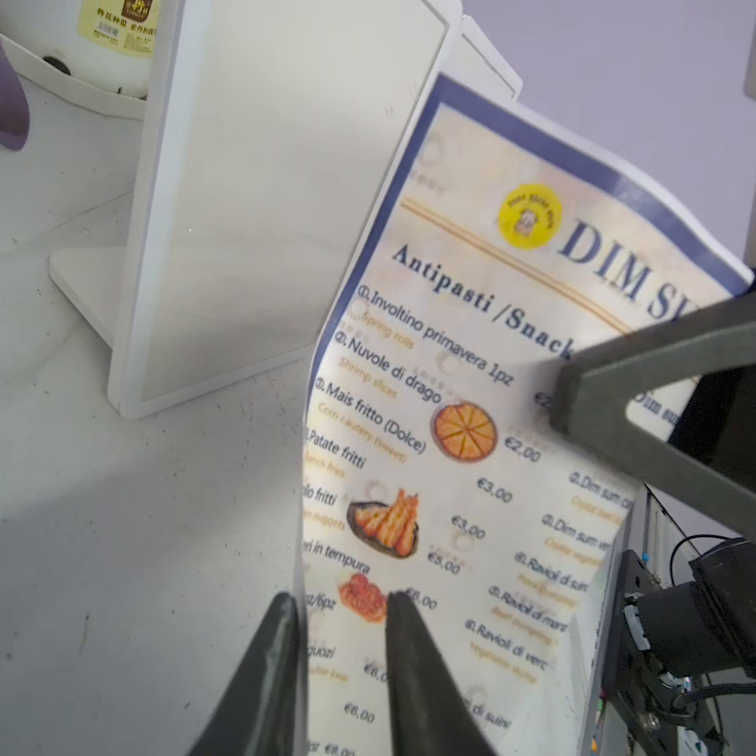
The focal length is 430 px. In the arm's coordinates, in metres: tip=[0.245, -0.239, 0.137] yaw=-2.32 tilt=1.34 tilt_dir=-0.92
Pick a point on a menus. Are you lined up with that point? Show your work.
Menus: at (529, 249)
Spot straight below the gripper: (316, 634)
Offset right in the image ~ -0.002 m
Offset up in the image ~ 0.047 m
Image right, in the arm's axes = (cos(yaw), sin(yaw)) = (cos(-2.32), sin(-2.32)) = (-0.681, -0.732)
Image up, in the arm's axes = (-sin(yaw), cos(yaw)) = (0.732, -0.681)
Move = offset right * image right + offset up * image up = -0.002 * (-0.681, -0.732) + 0.047 * (0.732, -0.681) = (0.036, -0.031) m
New position = tip + move = (0.245, -0.239) + (0.036, -0.031) = (0.281, -0.270) m
Distance to move = sqrt(0.036**2 + (-0.031)**2) = 0.048 m
Lined up (within 0.02 m)? 0.048 >= 0.02, so no
